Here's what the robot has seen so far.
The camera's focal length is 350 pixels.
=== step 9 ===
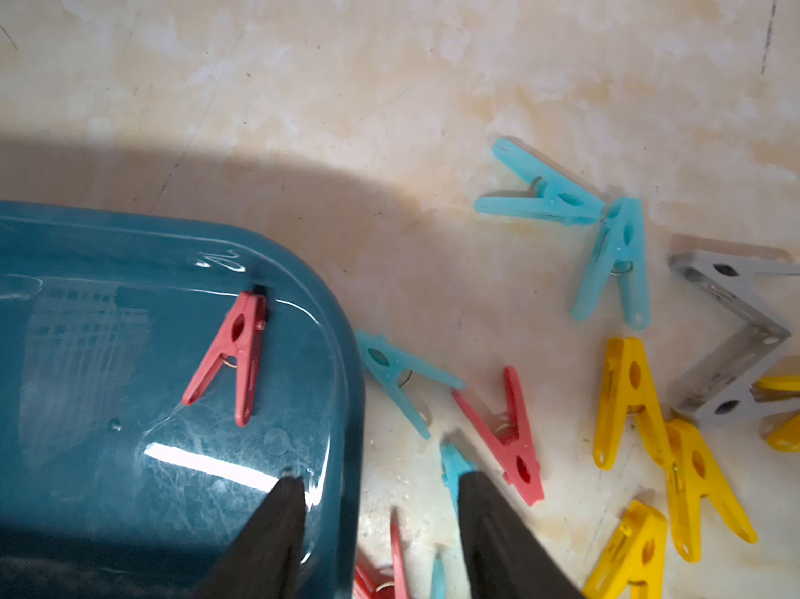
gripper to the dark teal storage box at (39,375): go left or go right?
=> left
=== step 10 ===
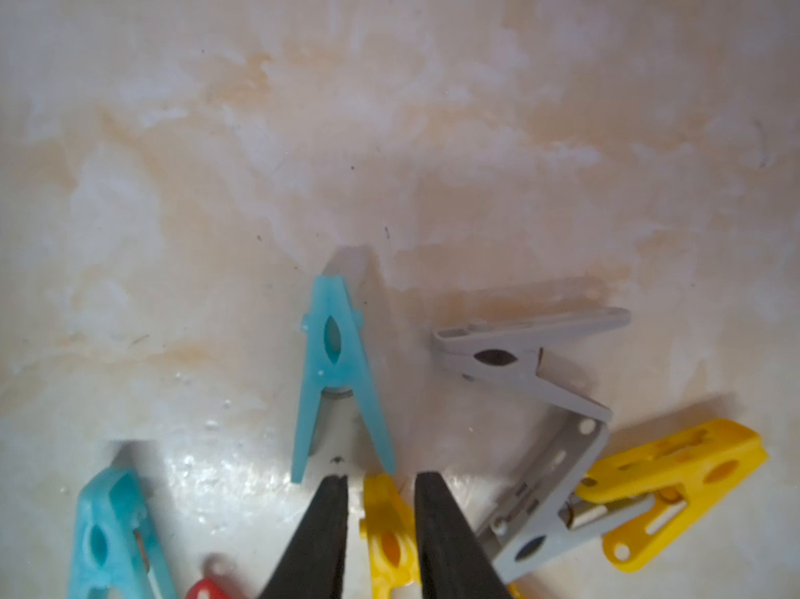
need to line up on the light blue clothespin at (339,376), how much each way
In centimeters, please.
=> left: 1.5; up: 3.0
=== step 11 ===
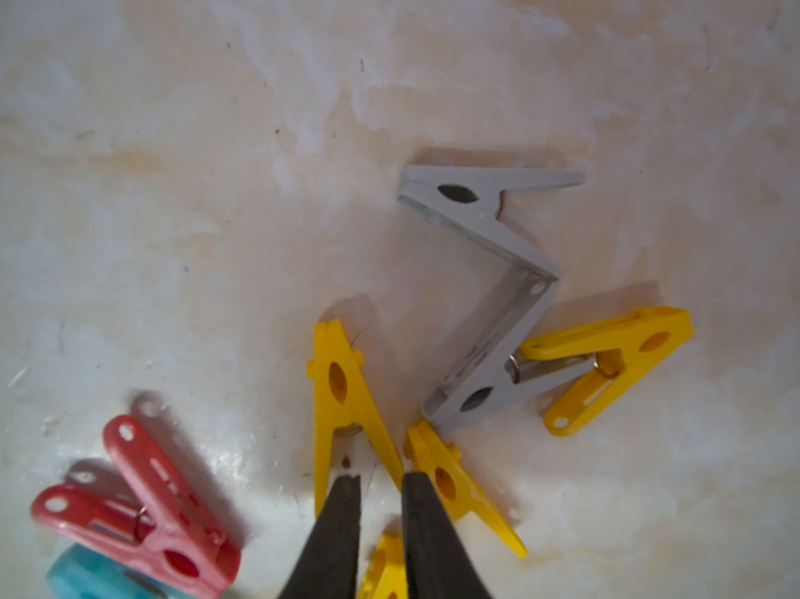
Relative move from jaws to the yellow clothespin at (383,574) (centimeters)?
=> left: 0.2; down: 3.1; forward: 0.1
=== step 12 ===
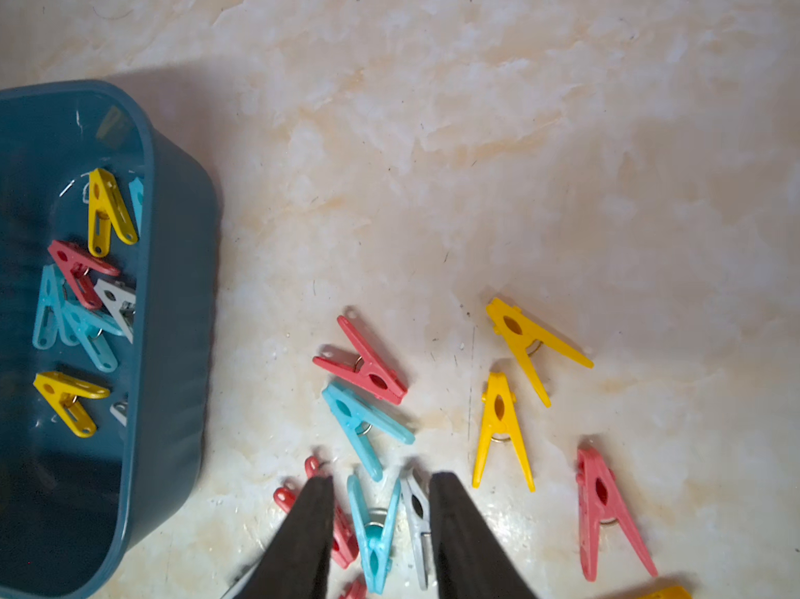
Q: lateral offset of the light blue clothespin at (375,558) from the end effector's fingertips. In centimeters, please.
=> left: 0.5
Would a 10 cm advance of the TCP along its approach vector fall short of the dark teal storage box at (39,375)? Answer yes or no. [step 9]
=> No
